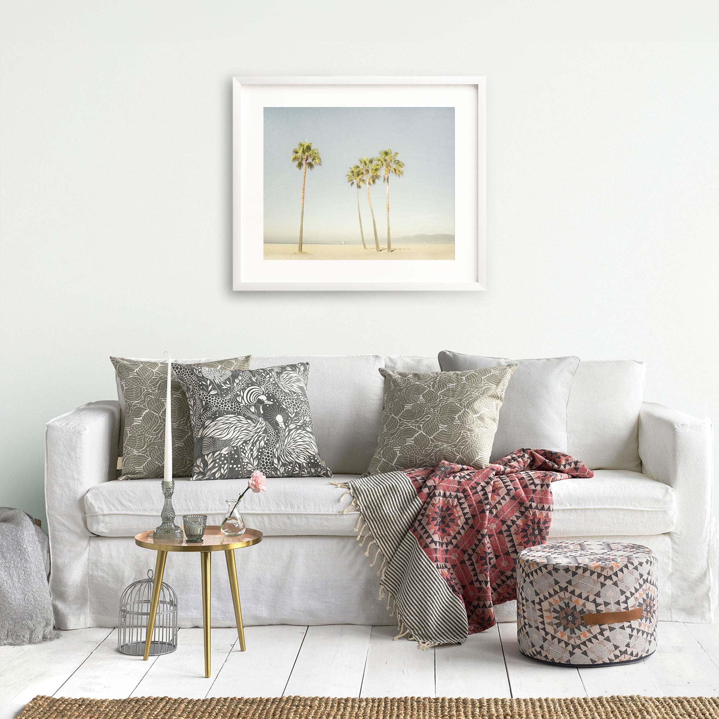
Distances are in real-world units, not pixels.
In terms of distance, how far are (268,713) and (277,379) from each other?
1.32 metres

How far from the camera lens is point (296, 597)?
103 inches

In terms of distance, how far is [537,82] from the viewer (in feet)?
11.8

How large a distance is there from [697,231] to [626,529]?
163 centimetres

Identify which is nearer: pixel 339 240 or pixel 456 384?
pixel 456 384

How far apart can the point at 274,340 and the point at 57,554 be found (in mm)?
1365

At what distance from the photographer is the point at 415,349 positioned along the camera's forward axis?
3.62m

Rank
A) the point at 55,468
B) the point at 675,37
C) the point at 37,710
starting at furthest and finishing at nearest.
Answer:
the point at 675,37, the point at 55,468, the point at 37,710

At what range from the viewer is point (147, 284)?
11.8 feet

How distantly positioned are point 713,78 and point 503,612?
2.54 m

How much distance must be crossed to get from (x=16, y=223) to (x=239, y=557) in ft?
6.40

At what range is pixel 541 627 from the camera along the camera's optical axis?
7.37 feet

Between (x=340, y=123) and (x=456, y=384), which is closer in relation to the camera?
(x=456, y=384)

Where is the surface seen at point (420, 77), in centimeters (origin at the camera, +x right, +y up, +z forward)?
(27, 125, 356)

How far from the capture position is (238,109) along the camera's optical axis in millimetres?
3576

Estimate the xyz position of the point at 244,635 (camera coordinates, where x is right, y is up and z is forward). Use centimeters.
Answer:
(-36, -86, 249)

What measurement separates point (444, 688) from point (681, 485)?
1108mm

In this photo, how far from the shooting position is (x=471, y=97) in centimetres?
359

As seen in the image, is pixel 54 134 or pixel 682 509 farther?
pixel 54 134

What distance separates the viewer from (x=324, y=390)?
3176 millimetres

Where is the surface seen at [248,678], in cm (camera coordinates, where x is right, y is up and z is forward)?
(-30, -87, 218)

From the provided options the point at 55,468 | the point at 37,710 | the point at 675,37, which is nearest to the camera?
the point at 37,710

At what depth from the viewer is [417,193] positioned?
11.8ft
